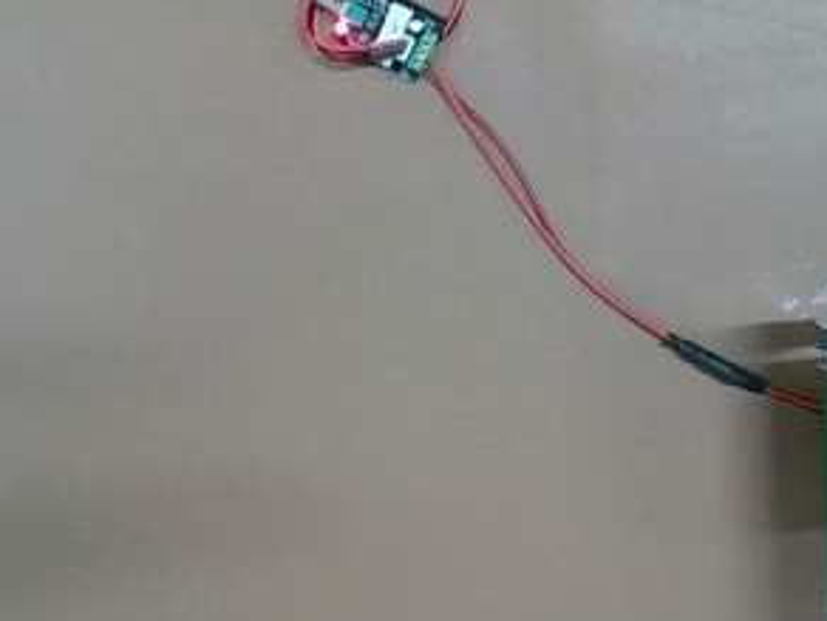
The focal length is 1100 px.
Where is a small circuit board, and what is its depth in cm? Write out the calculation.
Location: (380, 24)
Endpoints: (345, 5), (432, 52)
Apparent span = sqrt((432 - 345)^2 + (52 - 5)^2) = 99 px
Physical span ≈ 4.9 cm
Distance = focal length * physical span / apparent span = 1100 * 4.9 / 99 = 54.4 cm
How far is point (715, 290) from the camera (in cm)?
58.4
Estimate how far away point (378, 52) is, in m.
0.553
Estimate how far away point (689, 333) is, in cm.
58.7
